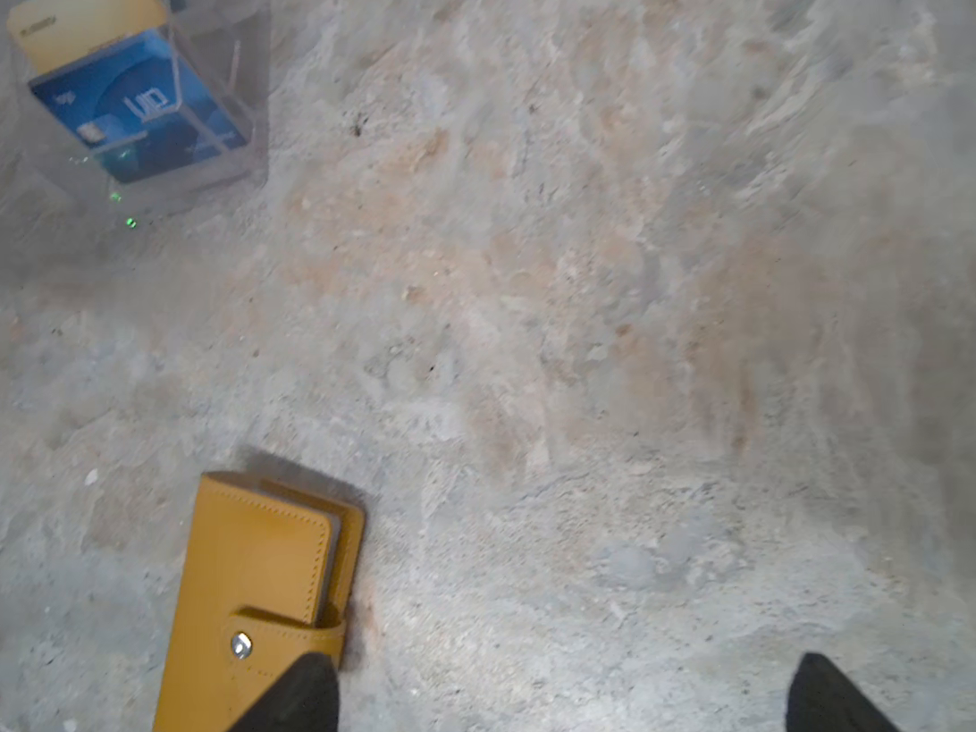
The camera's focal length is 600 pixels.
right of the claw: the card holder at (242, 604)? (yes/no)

No.

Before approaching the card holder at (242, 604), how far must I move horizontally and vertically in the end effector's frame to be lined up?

4.8 inches to the left, then 4.3 inches down.

